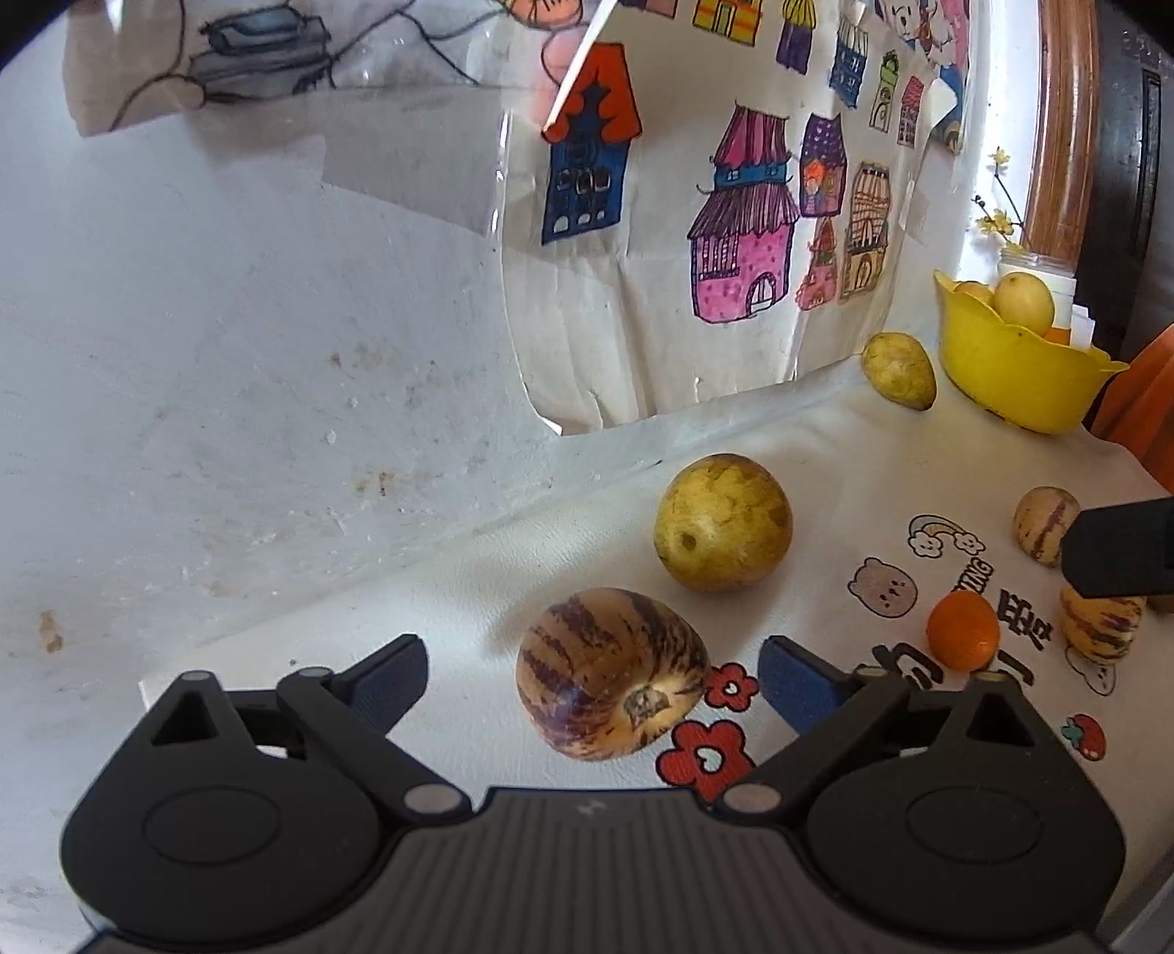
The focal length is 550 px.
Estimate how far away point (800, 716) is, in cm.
11.0
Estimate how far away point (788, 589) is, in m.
0.219
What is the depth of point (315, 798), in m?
0.055
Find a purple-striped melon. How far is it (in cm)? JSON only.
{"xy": [608, 671], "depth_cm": 13.2}
